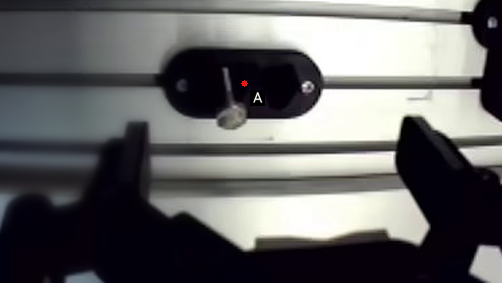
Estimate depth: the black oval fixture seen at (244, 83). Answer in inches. approx. 12.7 in
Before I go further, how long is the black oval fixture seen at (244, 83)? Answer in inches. approx. 4.2 in
